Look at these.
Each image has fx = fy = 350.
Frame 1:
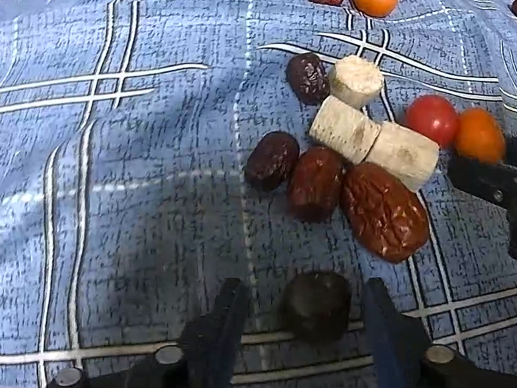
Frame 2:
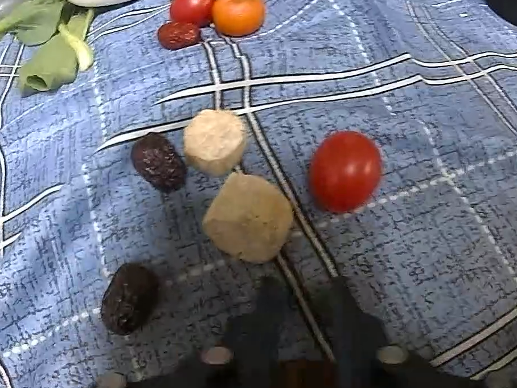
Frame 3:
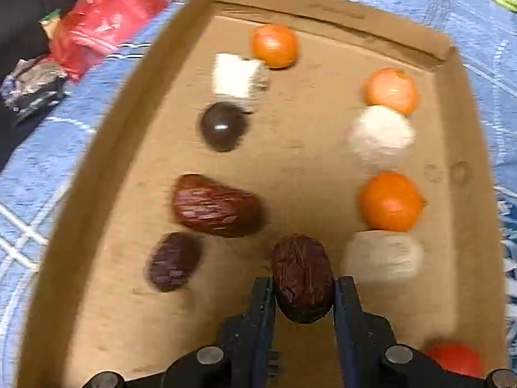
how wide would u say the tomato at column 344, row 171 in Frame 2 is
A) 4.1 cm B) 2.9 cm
B

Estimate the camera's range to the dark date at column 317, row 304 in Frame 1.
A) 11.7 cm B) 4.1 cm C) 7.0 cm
A

